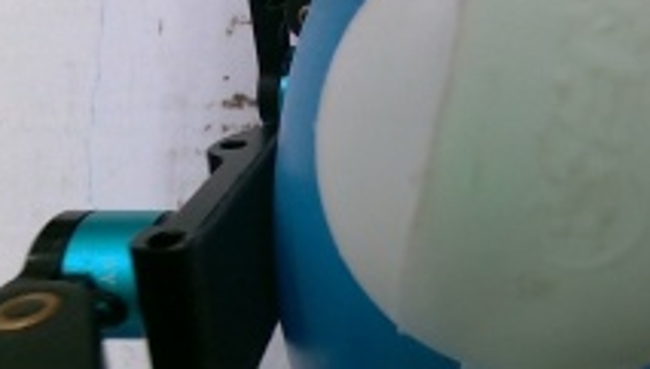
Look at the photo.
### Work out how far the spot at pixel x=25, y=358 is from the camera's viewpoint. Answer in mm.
69 millimetres

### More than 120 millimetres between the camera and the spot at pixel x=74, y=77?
Yes

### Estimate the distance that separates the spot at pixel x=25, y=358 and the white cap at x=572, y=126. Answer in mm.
55 millimetres

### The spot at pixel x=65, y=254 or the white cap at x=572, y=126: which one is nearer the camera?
The white cap at x=572, y=126

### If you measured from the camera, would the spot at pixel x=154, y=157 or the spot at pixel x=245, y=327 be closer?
The spot at pixel x=245, y=327

